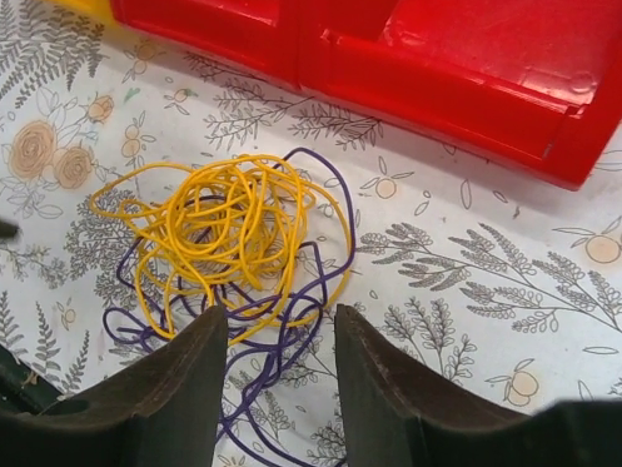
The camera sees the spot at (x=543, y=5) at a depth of 221 mm.
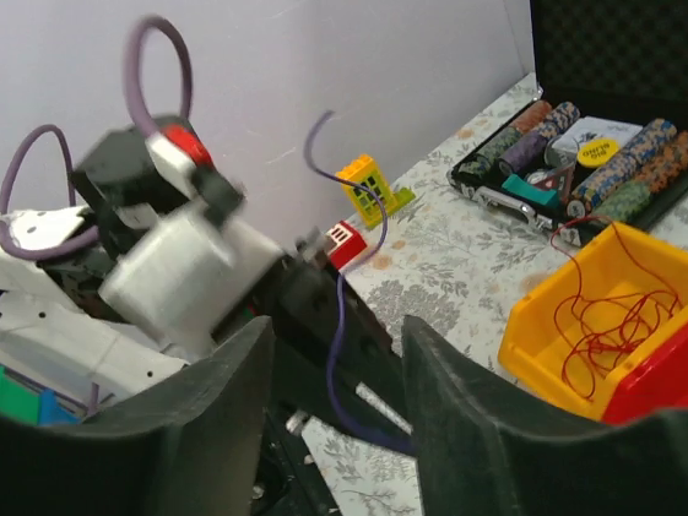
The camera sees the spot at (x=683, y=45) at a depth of 568 mm.
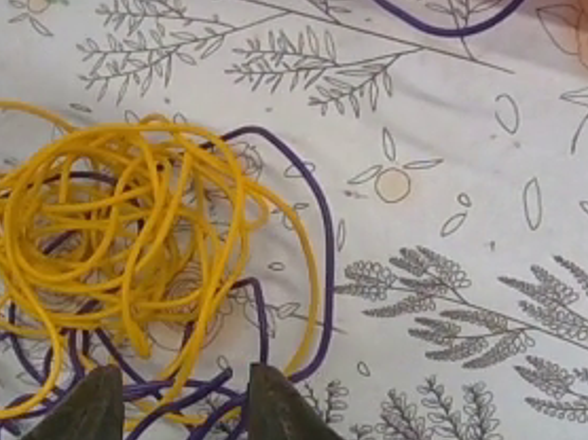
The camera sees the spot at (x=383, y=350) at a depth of 214 mm.
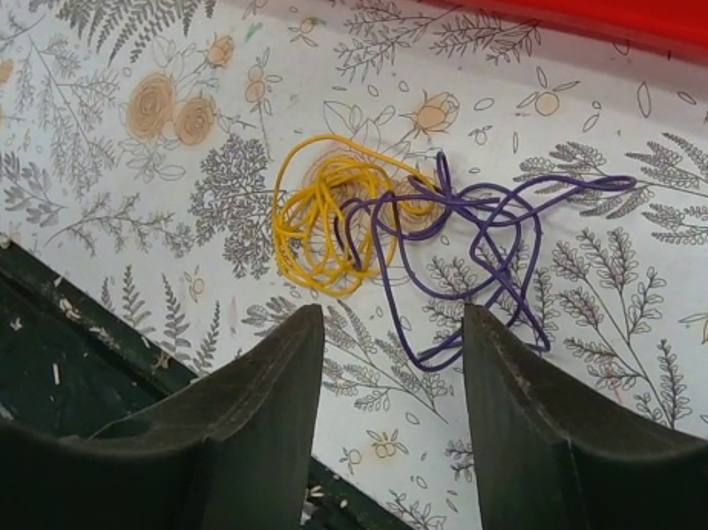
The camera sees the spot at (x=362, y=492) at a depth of 243 mm.
